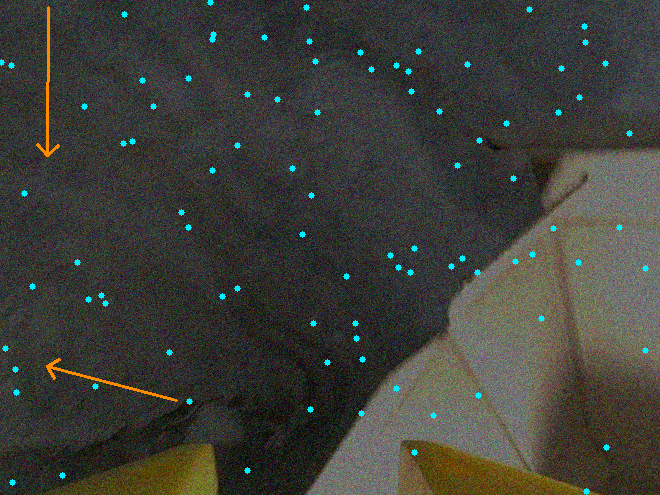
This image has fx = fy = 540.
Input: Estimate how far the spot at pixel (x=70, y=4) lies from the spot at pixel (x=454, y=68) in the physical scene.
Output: 0.149 meters.
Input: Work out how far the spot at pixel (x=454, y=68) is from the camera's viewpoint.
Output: 0.225 meters.
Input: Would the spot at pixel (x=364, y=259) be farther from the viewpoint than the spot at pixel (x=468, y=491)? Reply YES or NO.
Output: YES.
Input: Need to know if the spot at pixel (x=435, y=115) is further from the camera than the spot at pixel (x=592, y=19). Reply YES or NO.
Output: NO.
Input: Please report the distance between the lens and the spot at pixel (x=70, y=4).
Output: 0.131 meters.
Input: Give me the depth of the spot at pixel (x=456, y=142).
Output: 0.231 meters.
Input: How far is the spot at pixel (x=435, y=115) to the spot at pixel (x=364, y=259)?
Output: 0.066 meters.
